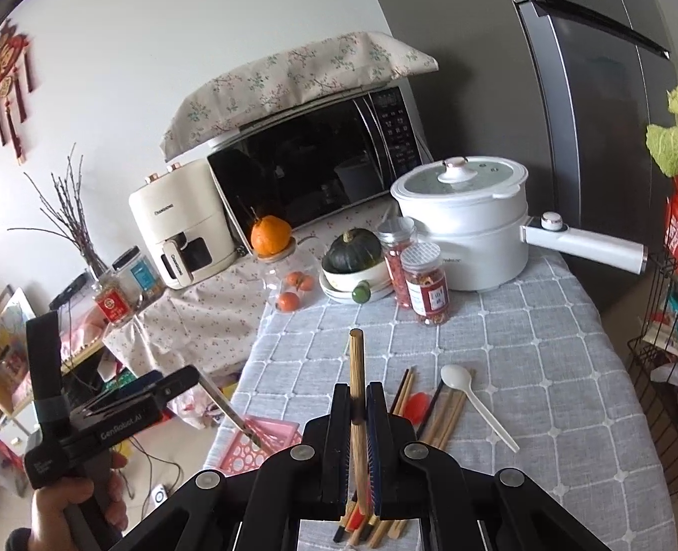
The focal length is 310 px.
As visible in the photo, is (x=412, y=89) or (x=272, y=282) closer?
(x=272, y=282)

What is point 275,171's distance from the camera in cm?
61.9

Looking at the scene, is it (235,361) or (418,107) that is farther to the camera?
(418,107)

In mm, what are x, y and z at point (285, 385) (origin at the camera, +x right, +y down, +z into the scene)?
(-86, 170, 456)

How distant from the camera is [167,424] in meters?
0.904

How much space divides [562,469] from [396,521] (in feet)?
0.590

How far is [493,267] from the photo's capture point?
0.438m

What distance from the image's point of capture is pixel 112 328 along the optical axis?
0.700 m

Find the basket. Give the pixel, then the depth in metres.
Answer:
(244, 461), 0.276 metres

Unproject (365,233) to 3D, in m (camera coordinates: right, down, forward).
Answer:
(0.049, -0.078, 0.565)

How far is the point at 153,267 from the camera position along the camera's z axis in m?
0.747

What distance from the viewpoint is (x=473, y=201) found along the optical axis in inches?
15.07

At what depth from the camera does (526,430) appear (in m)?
0.259

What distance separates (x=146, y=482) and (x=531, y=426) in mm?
1100

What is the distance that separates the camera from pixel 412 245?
1.442ft

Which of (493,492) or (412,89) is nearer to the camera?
(493,492)

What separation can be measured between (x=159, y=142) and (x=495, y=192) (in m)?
0.928

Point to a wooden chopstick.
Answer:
(356, 361)

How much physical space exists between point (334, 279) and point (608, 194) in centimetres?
62.0
